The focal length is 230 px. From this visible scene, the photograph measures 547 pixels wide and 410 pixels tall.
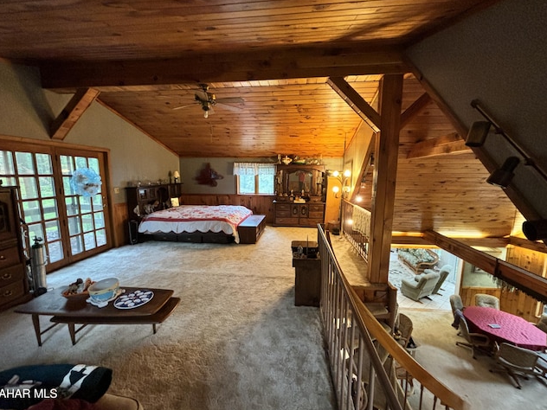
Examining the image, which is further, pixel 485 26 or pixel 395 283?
pixel 395 283

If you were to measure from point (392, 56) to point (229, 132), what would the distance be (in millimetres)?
4134

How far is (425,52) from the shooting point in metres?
2.21

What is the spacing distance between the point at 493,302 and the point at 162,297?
6.58 meters

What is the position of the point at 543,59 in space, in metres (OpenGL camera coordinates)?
(1.50, 0.81, -1.29)

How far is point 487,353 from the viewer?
3.76 metres

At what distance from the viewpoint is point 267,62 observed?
2.64 meters

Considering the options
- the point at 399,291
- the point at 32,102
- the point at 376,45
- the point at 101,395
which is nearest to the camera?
the point at 101,395

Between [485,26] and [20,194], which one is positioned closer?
[485,26]

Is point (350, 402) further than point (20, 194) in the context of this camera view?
No

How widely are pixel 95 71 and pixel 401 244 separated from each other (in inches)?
260

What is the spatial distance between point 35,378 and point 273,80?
10.0 feet

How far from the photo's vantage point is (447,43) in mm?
1955

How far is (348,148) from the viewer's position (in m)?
6.16

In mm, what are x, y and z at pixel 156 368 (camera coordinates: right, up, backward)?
(-945, -1313, -1875)

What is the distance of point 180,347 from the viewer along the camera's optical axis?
209cm

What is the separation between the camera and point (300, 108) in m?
4.60

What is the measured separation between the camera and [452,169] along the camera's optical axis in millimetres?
4099

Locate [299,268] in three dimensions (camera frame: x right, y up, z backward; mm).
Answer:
(300, -751, -2745)

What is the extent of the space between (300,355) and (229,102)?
129 inches

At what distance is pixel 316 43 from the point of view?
244 cm

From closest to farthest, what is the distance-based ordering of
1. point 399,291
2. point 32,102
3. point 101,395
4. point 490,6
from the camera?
1. point 101,395
2. point 490,6
3. point 32,102
4. point 399,291

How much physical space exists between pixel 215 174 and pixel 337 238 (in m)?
4.52
